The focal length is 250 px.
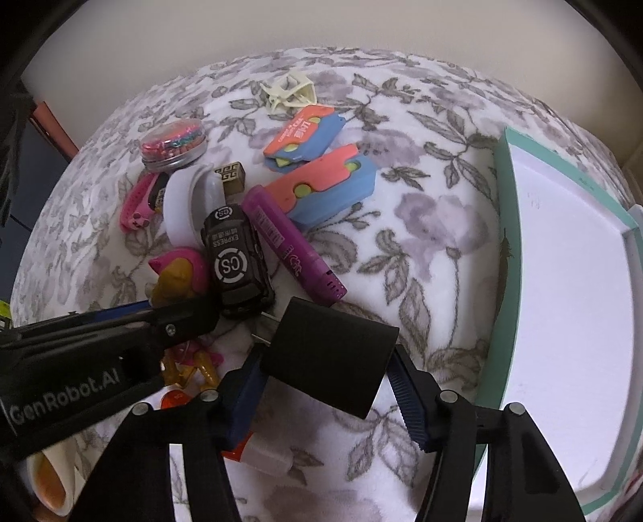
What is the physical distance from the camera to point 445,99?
194mm

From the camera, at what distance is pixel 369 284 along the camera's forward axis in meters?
0.136

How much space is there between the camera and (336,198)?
14.1cm

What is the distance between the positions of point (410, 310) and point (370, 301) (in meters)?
0.022

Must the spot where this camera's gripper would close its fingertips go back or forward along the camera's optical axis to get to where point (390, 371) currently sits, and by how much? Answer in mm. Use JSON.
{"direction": "back", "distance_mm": 23}

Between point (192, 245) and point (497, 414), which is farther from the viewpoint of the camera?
point (192, 245)

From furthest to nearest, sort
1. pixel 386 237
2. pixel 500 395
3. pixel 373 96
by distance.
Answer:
pixel 373 96
pixel 386 237
pixel 500 395

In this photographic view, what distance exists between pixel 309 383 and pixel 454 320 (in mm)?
87

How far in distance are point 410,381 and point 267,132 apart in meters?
0.224

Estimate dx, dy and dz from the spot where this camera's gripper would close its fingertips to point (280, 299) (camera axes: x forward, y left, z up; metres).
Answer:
(0.009, 0.027, 0.027)

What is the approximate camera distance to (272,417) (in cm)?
11.6

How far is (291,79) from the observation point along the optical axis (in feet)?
0.703

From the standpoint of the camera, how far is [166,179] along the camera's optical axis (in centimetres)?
18.3

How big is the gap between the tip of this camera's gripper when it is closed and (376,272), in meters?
0.051

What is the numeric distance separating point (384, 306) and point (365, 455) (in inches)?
3.23

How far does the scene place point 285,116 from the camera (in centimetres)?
20.0

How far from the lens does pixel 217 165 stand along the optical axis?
186 millimetres

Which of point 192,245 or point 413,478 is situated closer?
point 413,478

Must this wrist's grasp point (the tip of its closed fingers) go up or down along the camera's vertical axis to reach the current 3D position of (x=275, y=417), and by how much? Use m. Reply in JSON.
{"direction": "down", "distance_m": 0.035}

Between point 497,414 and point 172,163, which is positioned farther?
point 172,163

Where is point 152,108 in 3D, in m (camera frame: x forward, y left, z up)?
(0.287, 0.323, 0.325)

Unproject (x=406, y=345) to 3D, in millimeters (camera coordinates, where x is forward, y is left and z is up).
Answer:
(123, -42, -33)

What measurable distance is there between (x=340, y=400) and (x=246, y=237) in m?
0.094

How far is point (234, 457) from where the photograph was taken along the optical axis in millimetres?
93

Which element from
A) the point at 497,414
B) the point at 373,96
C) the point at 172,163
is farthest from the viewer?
the point at 373,96

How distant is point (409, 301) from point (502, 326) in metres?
0.055

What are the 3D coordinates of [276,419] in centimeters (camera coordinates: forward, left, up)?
(11.6, 2.6, -7.3)
